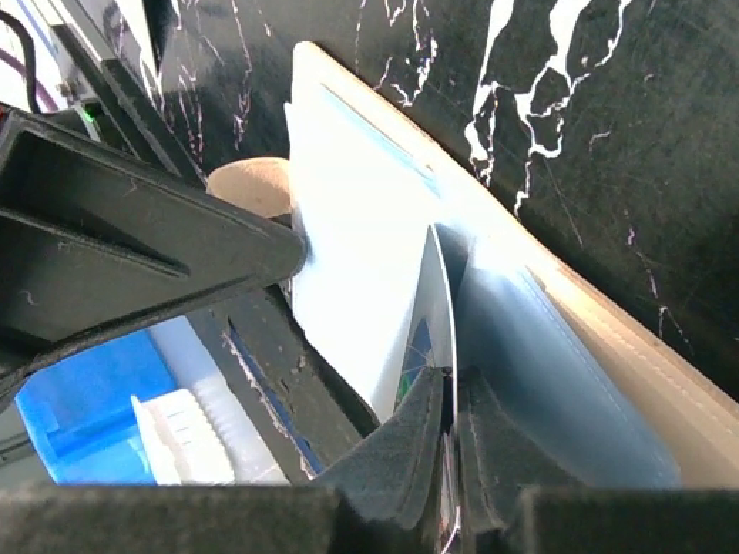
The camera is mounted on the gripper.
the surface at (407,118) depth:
14.7 cm
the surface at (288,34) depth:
18.2 cm
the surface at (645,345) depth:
10.5 cm
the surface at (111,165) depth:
17.3 cm
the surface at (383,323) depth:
18.1 cm
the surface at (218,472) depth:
48.7 cm
